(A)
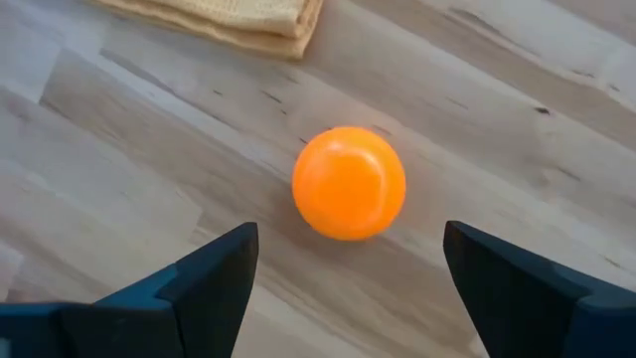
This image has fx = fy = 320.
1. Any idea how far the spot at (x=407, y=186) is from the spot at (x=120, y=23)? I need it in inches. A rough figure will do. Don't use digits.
Eight inches
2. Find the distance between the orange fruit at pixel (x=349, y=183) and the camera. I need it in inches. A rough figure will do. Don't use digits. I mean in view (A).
Six inches
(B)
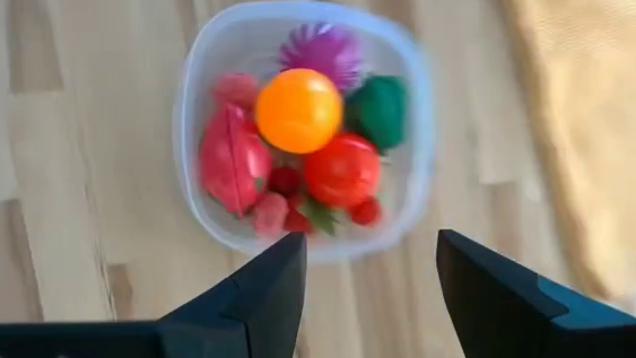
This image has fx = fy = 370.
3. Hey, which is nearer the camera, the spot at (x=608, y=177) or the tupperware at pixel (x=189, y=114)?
The tupperware at pixel (x=189, y=114)
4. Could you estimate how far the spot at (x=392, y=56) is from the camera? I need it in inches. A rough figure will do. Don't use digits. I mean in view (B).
Twelve inches
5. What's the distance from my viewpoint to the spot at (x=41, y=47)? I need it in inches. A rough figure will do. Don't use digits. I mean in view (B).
Ten inches
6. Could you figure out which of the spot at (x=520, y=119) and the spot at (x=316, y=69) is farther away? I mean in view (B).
The spot at (x=520, y=119)
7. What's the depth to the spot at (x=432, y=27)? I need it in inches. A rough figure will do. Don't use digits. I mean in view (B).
Twelve inches
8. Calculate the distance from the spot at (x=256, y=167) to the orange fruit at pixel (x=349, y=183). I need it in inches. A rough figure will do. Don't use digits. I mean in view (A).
Three inches
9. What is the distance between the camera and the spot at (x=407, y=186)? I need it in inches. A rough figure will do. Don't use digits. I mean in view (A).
Seven inches
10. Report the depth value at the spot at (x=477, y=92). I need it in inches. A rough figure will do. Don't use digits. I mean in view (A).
Seven inches
